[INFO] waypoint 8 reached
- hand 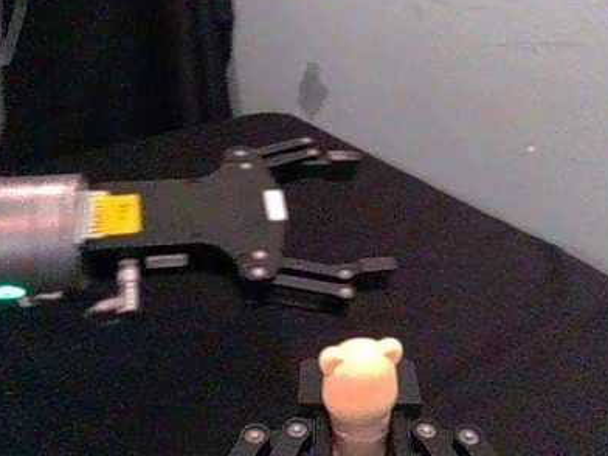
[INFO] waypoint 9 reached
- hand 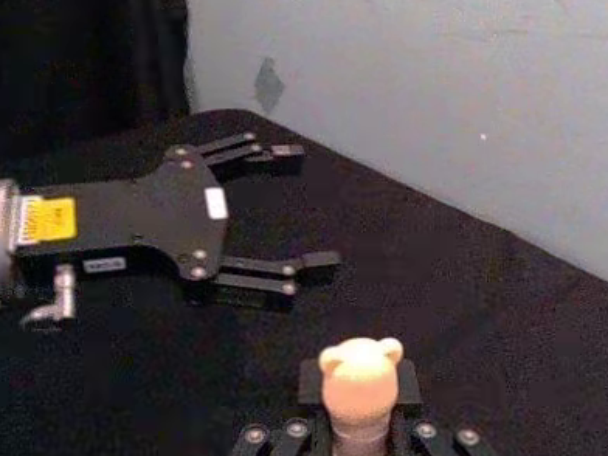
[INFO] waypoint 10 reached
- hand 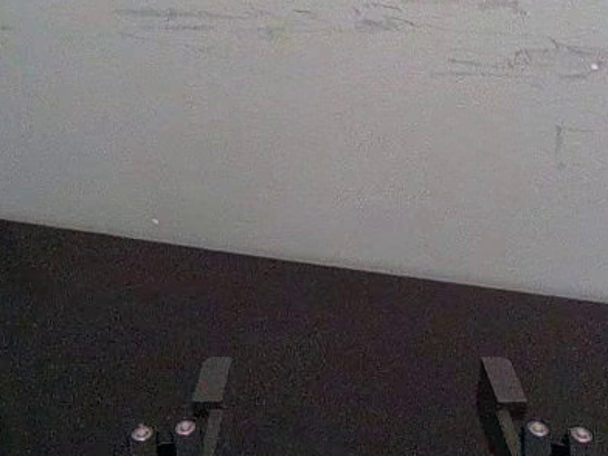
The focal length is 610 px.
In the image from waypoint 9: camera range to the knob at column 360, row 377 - 136 millimeters
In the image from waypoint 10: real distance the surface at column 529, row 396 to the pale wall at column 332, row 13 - 232 millimeters
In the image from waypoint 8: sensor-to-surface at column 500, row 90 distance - 516 millimeters
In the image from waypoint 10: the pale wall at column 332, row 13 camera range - 329 millimeters
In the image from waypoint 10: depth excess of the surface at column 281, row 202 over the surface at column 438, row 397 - 80 millimeters
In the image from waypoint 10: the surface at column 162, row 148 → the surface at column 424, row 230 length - 178 millimeters
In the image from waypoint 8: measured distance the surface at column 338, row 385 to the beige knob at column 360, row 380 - 5 millimeters
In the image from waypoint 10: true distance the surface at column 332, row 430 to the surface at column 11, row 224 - 278 millimeters
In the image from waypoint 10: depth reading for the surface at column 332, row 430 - 307 millimeters
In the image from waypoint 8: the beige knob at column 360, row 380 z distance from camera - 136 millimeters
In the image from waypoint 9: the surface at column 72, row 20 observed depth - 853 millimeters
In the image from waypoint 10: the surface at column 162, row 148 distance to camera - 399 millimeters
